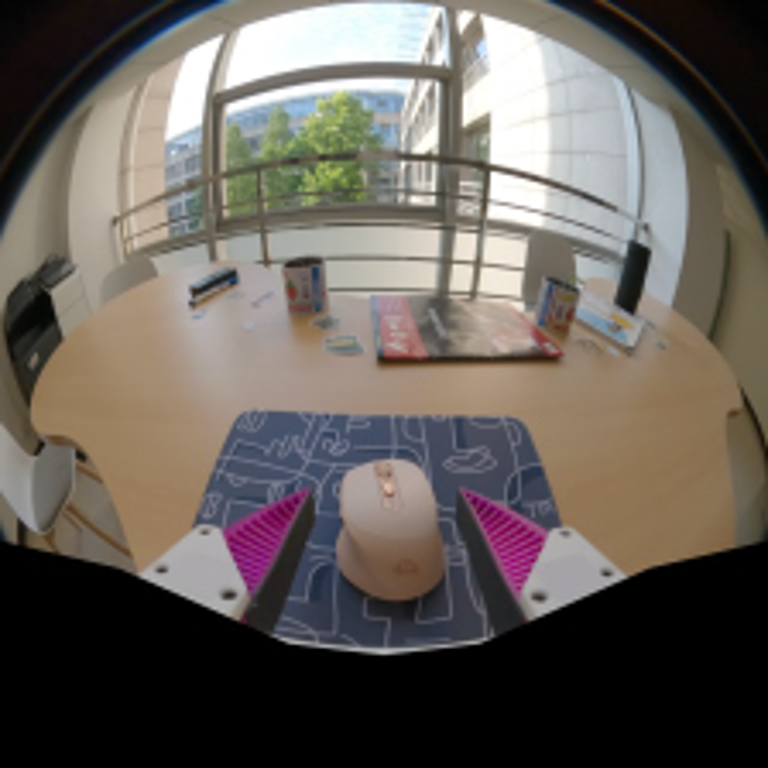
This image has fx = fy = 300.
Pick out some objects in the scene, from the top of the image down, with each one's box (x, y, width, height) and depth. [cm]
1. white chair: [521, 230, 55, 82]; 125.0 cm
2. small colourful box: [535, 278, 44, 58]; 43.5 cm
3. red and black magazine: [370, 295, 192, 65]; 44.6 cm
4. dark blue mouse pad: [195, 411, 364, 240]; 25.5 cm

